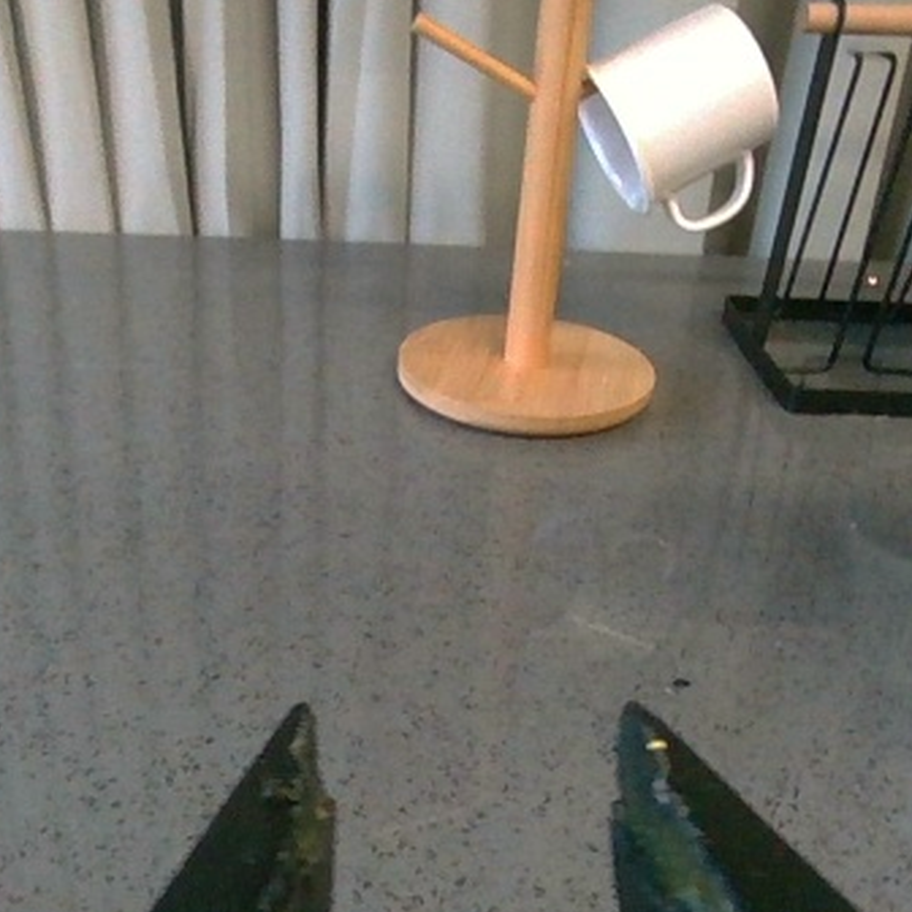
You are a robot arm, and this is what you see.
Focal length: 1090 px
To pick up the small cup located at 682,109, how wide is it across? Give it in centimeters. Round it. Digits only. 8
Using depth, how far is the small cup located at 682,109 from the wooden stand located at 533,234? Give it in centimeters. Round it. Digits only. 8
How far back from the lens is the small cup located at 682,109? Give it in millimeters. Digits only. 451
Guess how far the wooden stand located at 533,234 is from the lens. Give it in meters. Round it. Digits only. 0.49
